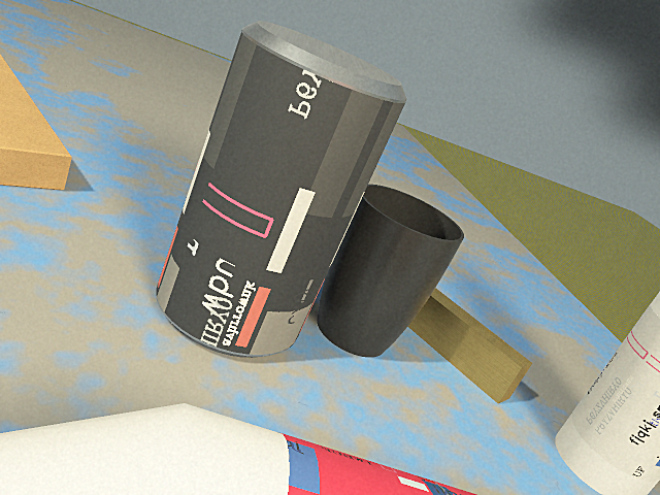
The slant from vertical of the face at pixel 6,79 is 90°.
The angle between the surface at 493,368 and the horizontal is 90°.
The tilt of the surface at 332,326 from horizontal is 76°.
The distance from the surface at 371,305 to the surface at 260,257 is 6.6 centimeters.
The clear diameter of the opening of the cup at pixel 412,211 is 4.9 centimeters.
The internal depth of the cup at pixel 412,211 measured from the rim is 6.7 centimeters.
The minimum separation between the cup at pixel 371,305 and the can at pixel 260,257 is 0.7 centimeters.
